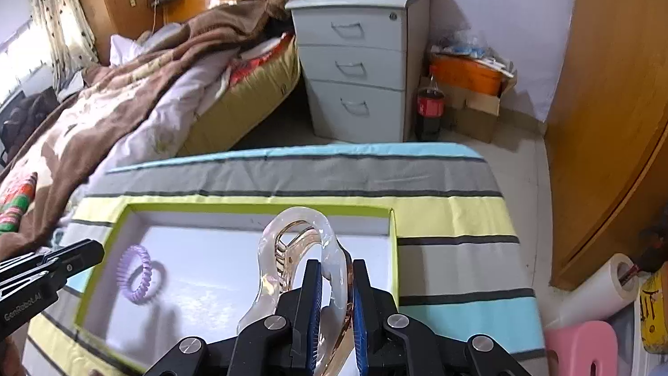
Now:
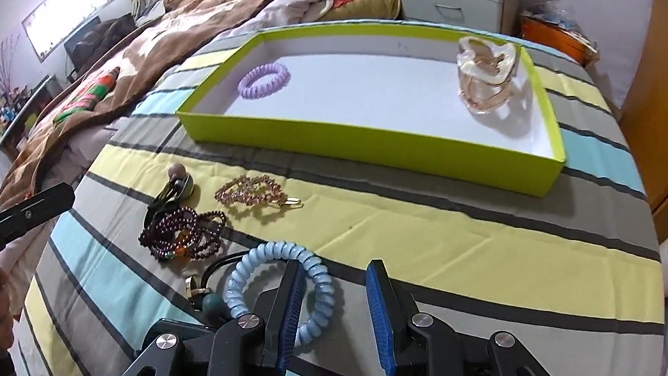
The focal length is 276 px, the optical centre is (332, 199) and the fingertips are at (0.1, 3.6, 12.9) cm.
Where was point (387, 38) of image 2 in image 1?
[239, 215]
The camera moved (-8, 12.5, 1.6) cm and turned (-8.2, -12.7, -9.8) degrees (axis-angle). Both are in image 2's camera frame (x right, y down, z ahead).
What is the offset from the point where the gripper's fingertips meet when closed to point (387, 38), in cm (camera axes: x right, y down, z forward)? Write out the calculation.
Match in image 1: (239, 215)
Lens distortion: too large to triangulate
Depth ≈ 23.0 cm
Right of the camera ≈ 5.3 cm
Down from the camera ≈ -15.6 cm
From the fingertips = (right, down, depth) - fingertips = (5.3, -15.6, 23.0) - (0.1, 3.6, 12.9) = (5.2, -19.2, 10.1) cm
Would the fingertips close on that exact spot? no
